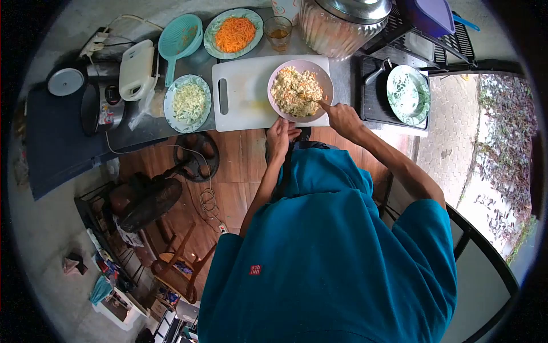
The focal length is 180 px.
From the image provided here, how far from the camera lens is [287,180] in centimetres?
47.7

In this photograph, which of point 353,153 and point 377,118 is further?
point 353,153

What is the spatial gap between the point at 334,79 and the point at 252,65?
284 millimetres

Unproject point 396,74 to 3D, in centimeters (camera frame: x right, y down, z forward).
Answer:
(41.0, -33.8, 41.2)

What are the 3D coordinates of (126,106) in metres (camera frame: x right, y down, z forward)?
(-0.695, -0.315, 0.544)

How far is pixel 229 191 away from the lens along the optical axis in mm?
1542

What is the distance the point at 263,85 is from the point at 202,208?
57.44 inches

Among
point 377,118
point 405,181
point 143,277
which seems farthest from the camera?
point 143,277

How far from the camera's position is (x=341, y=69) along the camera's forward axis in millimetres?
485

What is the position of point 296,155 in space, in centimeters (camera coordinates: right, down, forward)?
(6.5, -5.8, 53.4)

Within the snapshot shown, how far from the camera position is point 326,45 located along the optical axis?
16.28 inches

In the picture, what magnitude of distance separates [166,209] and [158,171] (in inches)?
31.98

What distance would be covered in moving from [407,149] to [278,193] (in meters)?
1.55

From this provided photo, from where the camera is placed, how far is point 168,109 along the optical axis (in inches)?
21.70

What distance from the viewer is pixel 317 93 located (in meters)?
0.49

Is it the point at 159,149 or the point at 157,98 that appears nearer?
the point at 157,98

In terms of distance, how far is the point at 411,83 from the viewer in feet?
1.40

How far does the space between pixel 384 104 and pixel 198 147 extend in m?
1.38

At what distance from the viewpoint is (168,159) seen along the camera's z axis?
1.45m

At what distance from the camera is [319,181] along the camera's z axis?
0.44 m

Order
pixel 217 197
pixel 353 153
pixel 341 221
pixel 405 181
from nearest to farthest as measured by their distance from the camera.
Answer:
pixel 341 221 → pixel 405 181 → pixel 353 153 → pixel 217 197

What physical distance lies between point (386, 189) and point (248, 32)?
5.101ft

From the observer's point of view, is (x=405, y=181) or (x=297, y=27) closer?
(x=405, y=181)
